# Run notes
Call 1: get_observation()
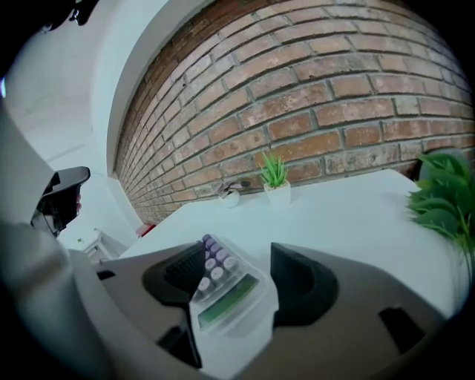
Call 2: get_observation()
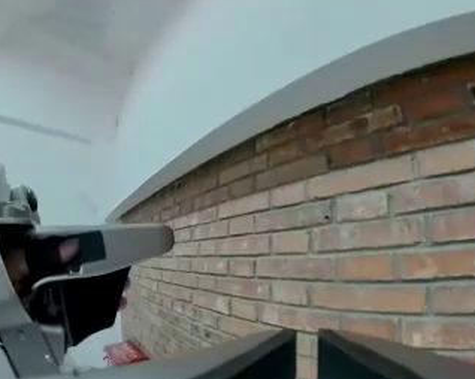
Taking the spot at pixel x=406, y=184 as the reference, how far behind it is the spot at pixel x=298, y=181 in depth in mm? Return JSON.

{"estimate_mm": 200}

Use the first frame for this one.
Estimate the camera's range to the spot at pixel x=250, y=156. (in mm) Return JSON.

{"estimate_mm": 309}

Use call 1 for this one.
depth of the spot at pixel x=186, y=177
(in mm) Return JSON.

{"estimate_mm": 467}

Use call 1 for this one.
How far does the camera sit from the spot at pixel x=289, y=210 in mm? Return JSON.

{"estimate_mm": 214}

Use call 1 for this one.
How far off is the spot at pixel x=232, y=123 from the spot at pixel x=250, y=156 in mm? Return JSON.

{"estimate_mm": 107}

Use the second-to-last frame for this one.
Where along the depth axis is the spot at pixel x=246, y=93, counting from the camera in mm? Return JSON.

{"estimate_mm": 237}

